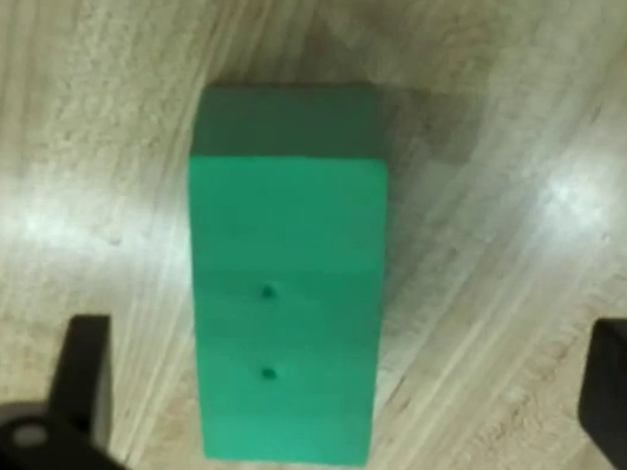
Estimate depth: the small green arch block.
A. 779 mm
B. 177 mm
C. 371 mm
B.

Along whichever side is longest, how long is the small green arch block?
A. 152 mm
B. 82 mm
B.

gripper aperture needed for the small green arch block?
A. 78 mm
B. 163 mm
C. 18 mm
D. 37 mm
D.

